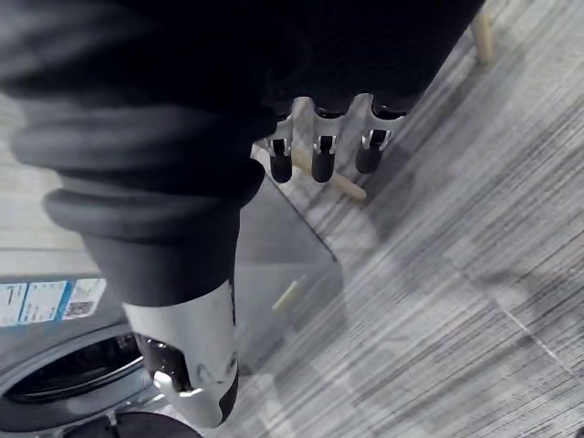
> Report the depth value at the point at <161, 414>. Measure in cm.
60.9cm
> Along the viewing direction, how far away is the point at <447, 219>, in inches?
21.7in
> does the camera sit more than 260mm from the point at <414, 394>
yes
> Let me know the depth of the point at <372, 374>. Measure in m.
0.628m
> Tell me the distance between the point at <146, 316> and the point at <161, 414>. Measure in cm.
71.1cm
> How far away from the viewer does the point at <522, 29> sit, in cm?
48.6cm
